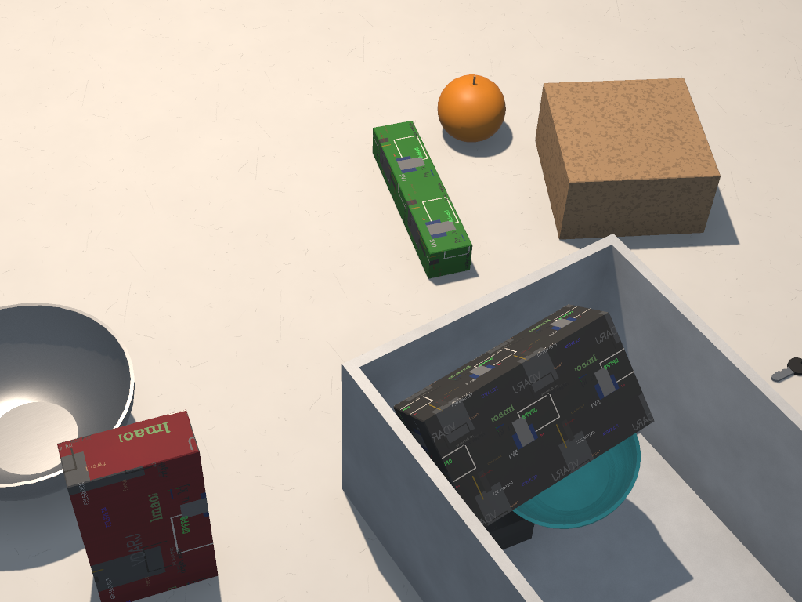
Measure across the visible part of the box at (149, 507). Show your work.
Actual size: about 9.1 cm
Endpoints: (79, 526), (205, 493)
Apparent size = sqrt((205 - 79)^2 + (526 - 493)^2) = 130 px
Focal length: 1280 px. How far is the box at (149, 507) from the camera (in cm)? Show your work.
Distance = focal length * actual size / apparent size = 1280 * 9.1 / 130 = 89.6 cm
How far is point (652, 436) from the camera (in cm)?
110.9
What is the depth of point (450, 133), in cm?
135.0
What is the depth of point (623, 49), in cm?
148.5
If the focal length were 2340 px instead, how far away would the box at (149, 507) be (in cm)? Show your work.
Distance = focal length * actual size / apparent size = 2340 * 9.1 / 130 = 163.8 cm
